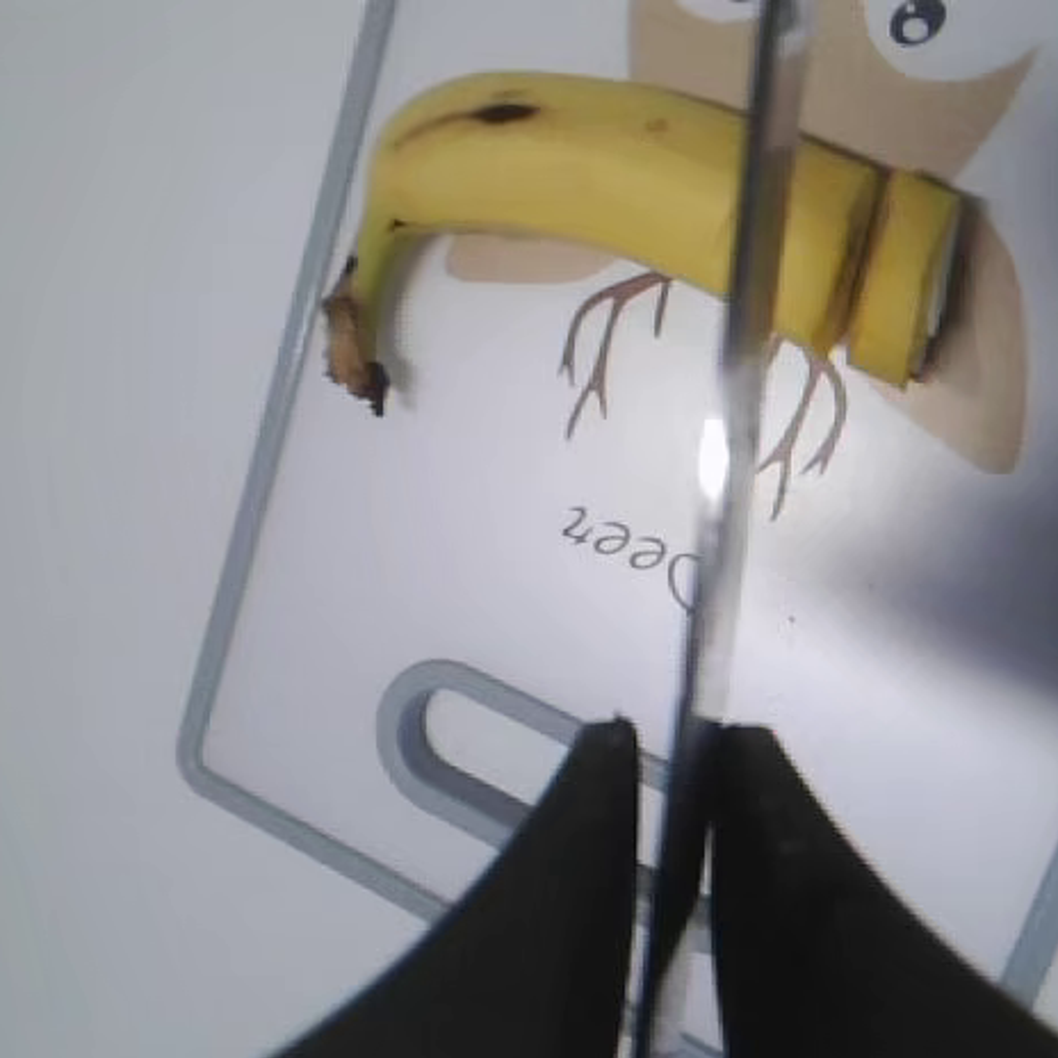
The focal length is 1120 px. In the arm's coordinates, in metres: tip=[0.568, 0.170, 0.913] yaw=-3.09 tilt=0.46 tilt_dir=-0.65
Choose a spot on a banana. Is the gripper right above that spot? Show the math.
Banana: pixel (612, 165)
Spot straight below the gripper: (891, 619)
Error right in the image ≈ -0.052 m
Error up in the image ≈ 0.096 m
Image right, in the arm's axes = (cos(yaw), sin(yaw)) = (cos(-3.09), sin(-3.09)) = (-0.999, -0.052)
Image up, in the arm's axes = (-sin(yaw), cos(yaw)) = (0.052, -0.999)
Move = error right × image right + error up × image up = -0.052 × (-0.999, -0.052) + 0.096 × (0.052, -0.999) = (0.057, -0.093) m
New position = tip + move = (0.568, 0.170) + (0.057, -0.093) = (0.625, 0.077) m
Distance to move = √(0.057² + (-0.093)²) = 0.109 m
Lined up (within 0.02 m)? 0.109 ≥ 0.02, so no
